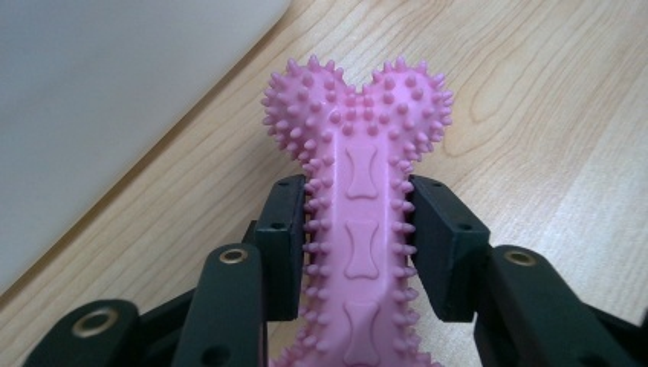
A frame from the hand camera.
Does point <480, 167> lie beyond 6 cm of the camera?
Yes

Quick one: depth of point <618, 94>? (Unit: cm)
15 cm

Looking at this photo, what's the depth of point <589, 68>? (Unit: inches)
6 in

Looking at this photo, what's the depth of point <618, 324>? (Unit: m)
0.06 m

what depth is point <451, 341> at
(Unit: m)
0.12 m

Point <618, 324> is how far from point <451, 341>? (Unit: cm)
7 cm

